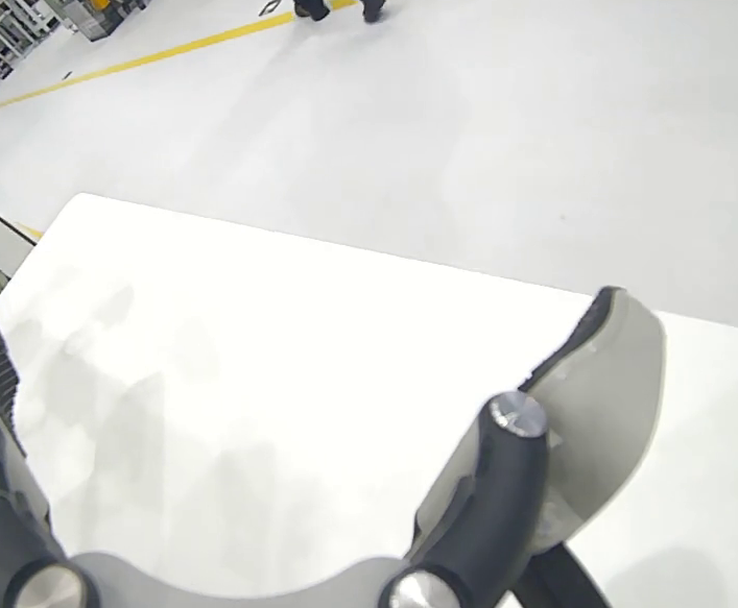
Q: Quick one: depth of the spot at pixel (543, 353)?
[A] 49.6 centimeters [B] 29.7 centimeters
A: B
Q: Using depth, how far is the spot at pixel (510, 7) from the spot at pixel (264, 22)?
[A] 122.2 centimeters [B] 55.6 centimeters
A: A
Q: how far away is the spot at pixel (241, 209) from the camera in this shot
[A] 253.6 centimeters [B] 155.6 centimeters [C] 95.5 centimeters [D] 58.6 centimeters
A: B
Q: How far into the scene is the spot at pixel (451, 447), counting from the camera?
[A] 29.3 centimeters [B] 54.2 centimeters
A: A
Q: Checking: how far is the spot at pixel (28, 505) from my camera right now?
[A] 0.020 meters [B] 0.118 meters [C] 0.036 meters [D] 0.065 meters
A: D
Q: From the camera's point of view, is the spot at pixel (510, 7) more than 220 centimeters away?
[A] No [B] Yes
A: A
